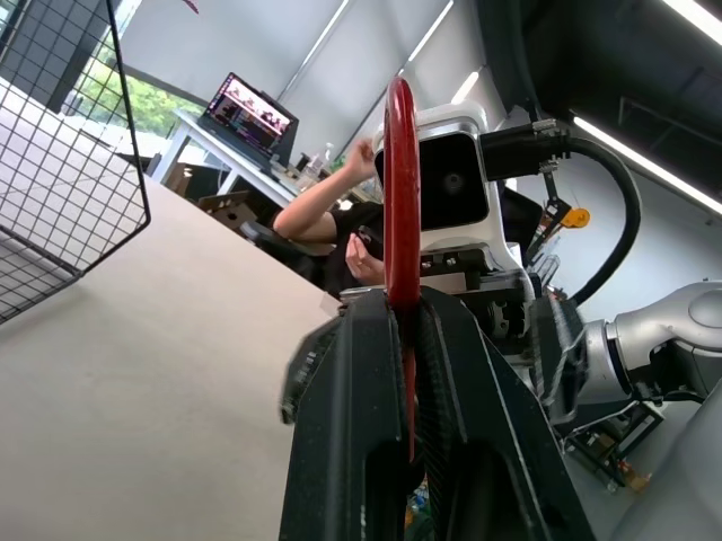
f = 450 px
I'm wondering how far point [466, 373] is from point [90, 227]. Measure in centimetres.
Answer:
42 cm or so.
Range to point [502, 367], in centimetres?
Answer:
Roughly 7 cm from the viewpoint.
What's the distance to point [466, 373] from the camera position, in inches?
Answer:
It's roughly 3 in from the lens.
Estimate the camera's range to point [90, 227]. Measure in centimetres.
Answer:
Point [90, 227] sits about 40 cm away.
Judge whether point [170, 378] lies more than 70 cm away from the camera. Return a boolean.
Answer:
false
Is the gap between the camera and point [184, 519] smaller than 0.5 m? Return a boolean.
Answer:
true
